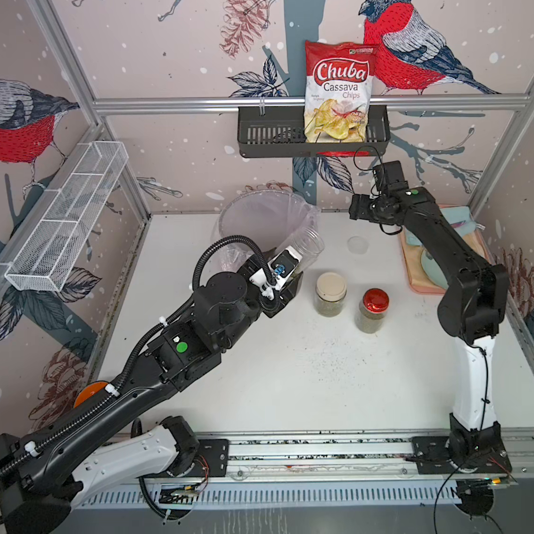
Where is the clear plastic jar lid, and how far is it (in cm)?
(357, 245), 115.4 cm
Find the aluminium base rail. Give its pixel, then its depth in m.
(252, 454), 0.763 m
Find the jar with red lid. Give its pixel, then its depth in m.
(372, 310), 0.849 m
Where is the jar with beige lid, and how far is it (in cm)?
(331, 289), 90.1 cm
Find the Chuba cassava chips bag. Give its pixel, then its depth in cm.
(339, 75), 85.8 cm
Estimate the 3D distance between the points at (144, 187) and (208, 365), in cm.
89.5
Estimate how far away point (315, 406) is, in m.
0.82
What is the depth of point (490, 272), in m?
0.57
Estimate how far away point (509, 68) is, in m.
0.92
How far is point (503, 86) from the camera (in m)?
0.94
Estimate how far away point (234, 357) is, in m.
0.89
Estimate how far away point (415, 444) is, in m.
0.76
